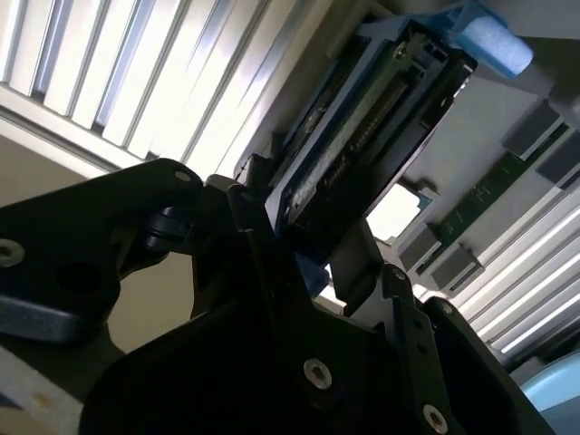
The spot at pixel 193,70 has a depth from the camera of 0.234 metres.
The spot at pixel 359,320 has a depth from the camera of 0.111 metres.
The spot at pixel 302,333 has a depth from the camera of 0.073 metres.
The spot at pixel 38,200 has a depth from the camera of 0.076 metres.
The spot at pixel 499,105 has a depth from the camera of 0.229 metres.
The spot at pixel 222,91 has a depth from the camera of 0.240 metres.
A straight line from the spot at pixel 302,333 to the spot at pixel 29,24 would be 0.264 metres long.
